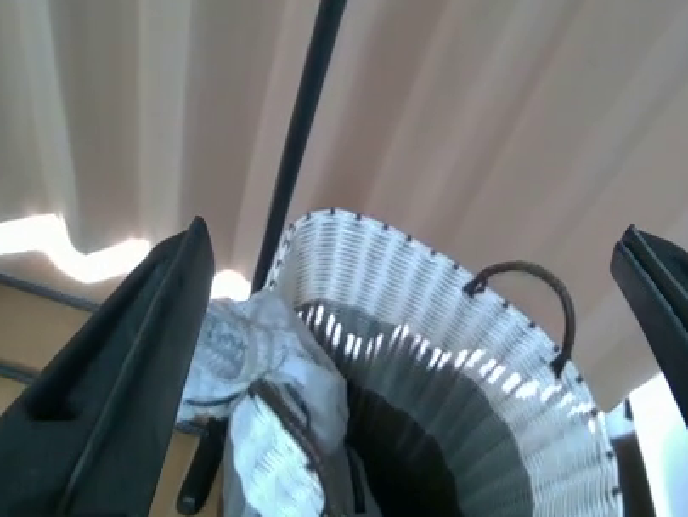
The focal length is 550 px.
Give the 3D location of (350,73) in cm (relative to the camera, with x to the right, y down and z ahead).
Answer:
(1.1, -25.6, 77.2)

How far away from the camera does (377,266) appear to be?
0.726 meters

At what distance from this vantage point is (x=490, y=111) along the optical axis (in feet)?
2.599

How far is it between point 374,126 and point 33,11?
0.477m

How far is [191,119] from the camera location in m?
0.858

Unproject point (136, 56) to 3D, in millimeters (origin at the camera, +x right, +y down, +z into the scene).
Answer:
(-279, -272, 764)

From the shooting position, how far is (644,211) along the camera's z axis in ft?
2.962

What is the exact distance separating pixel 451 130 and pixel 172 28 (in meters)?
0.410

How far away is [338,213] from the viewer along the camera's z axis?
70.6 cm

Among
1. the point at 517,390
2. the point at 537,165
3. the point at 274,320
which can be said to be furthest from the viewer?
the point at 537,165

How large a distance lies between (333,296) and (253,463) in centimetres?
31.0

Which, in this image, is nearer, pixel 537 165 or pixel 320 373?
pixel 320 373

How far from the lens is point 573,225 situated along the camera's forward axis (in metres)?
0.950

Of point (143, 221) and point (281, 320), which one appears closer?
point (281, 320)

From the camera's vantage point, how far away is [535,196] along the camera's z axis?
905 mm

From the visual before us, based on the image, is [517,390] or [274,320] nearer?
[274,320]

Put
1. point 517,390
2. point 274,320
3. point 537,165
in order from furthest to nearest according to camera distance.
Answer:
point 537,165 > point 517,390 > point 274,320

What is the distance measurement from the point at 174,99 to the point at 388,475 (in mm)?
673

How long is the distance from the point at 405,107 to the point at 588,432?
495mm

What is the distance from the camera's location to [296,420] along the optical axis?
1.473 feet

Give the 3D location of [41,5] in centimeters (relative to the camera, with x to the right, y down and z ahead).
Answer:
(-39.2, -32.8, 74.0)

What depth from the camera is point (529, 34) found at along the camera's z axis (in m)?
0.704

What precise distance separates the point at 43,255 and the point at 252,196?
384mm
